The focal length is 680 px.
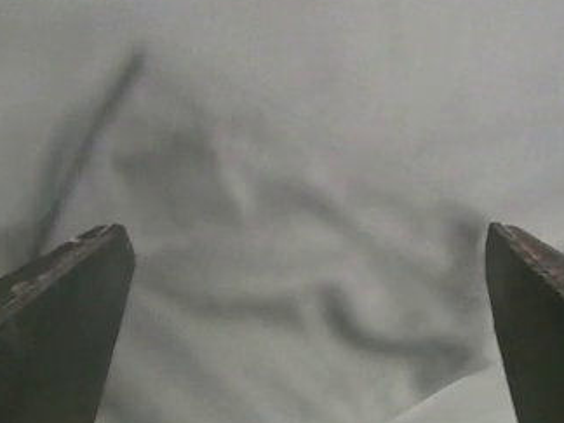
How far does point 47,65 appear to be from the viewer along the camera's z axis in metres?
0.189

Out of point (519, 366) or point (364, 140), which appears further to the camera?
point (364, 140)

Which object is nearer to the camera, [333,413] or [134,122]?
[134,122]

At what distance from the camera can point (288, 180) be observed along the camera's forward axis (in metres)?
0.223

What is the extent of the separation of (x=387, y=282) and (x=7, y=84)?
0.458ft

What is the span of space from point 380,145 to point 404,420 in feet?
0.346

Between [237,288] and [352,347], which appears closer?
[237,288]

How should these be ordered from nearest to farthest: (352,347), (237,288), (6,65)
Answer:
1. (6,65)
2. (237,288)
3. (352,347)

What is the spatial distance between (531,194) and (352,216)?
8.1 cm

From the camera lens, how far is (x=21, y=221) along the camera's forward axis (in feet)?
0.639

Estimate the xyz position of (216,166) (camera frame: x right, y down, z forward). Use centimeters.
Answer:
(-2.0, -1.4, 21.3)

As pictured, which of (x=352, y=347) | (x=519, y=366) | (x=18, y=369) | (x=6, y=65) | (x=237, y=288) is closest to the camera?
(x=18, y=369)

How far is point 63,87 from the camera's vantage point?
19.2 cm

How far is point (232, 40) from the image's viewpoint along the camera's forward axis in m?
0.207

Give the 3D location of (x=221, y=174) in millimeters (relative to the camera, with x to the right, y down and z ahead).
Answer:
(-18, -12, 214)

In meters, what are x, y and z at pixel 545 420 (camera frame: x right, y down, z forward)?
(0.042, 0.034, 0.109)

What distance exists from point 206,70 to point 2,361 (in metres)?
0.127

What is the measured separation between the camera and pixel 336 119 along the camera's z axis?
225 mm

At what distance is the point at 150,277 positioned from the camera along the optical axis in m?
0.212

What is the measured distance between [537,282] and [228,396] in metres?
0.141

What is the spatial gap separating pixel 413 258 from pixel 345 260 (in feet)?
0.092

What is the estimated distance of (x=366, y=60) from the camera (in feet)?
0.738

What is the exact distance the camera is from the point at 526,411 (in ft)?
0.394
